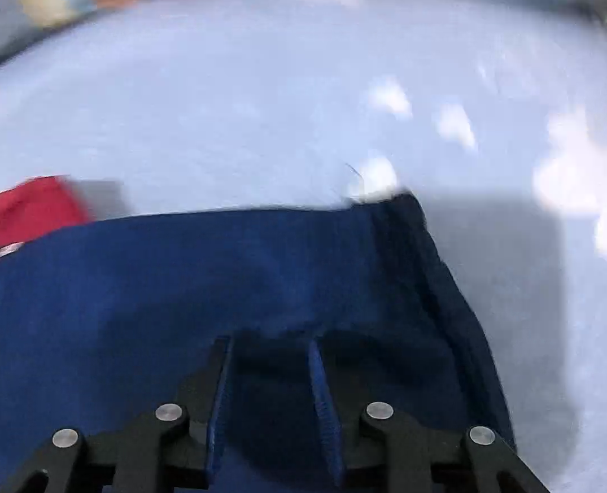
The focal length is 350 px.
1. Looking at this photo, is the bedsheet at pixel [232, 94] or the navy garment at pixel [62, 331] farther from where the picture was taken?
the bedsheet
2. Tell me the distance from the camera to pixel [420, 213]. Report lengths in millimeters.
142 millimeters
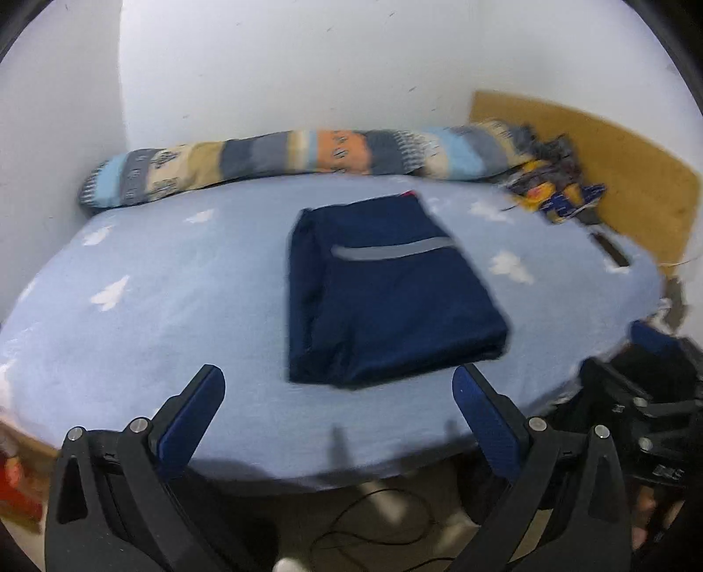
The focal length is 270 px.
3. Looking at this photo, is the cloud-print sheet at pixel [176, 308] or pixel [214, 167] farther from where the picture was taken?
pixel [214, 167]
4. Tell me the distance from the camera to pixel [398, 332]. Report lengths in millimeters.
254 millimeters
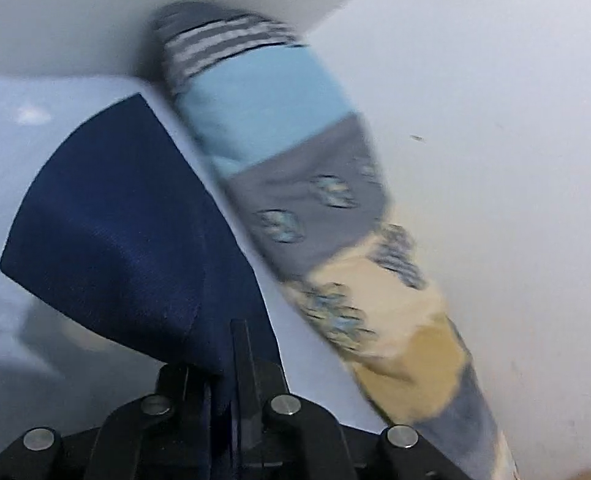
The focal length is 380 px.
5. Looking at this photo, is the bolster at pixel [299, 176] or pixel [376, 27] farther from where the picture was taken?
pixel [376, 27]
6. Tell me the distance from the camera to pixel [120, 81]. Report lengths in millimeters.
316 millimeters
